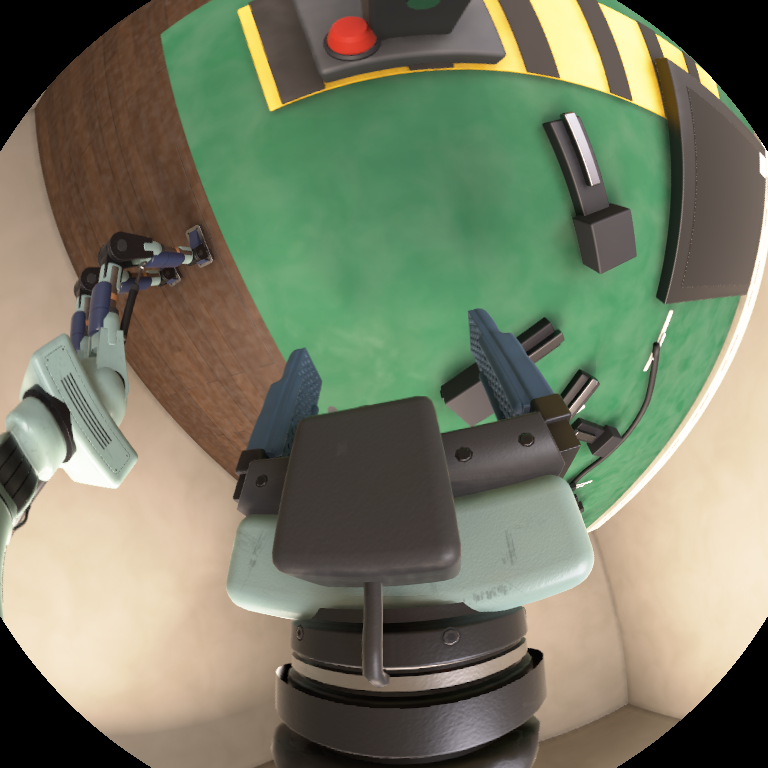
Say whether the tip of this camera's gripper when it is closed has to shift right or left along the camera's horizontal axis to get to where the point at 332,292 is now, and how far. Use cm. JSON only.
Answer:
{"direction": "left", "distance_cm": 4.4}

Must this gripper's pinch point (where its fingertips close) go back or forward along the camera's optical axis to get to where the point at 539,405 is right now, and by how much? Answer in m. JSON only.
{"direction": "back", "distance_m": 0.076}

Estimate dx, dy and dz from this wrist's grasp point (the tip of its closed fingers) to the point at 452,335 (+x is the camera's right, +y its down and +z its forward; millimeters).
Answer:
(57, -21, 74)

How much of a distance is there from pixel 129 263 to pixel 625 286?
3.333 feet

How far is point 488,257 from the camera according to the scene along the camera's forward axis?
18.3 centimetres

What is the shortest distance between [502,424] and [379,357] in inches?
7.15

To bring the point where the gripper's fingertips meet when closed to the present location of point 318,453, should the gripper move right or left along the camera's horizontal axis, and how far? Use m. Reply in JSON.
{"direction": "left", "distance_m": 0.016}

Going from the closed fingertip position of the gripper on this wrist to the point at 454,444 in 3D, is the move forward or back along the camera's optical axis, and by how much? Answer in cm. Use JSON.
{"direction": "back", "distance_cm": 8.7}

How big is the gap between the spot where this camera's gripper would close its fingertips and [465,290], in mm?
94

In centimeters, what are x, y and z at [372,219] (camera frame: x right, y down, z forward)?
(-0.8, -11.5, 16.5)

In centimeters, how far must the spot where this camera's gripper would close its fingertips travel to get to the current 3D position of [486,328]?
5.8

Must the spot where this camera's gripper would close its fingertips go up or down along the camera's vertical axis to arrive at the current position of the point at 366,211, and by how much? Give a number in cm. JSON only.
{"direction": "up", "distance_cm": 9.8}

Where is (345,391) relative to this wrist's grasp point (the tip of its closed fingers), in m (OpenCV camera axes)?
(-0.042, 0.029, 0.114)

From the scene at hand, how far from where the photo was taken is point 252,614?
1.383 meters

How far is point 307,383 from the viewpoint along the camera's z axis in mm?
146

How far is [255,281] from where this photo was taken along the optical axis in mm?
190

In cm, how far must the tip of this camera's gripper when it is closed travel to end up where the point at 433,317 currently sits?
8.0

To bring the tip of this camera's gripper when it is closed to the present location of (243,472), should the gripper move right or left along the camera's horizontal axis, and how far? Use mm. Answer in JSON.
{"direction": "left", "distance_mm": 58}

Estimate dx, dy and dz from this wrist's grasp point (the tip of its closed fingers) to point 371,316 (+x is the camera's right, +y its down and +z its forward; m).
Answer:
(-0.014, -0.034, 0.060)

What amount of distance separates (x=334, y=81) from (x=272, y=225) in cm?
11.6
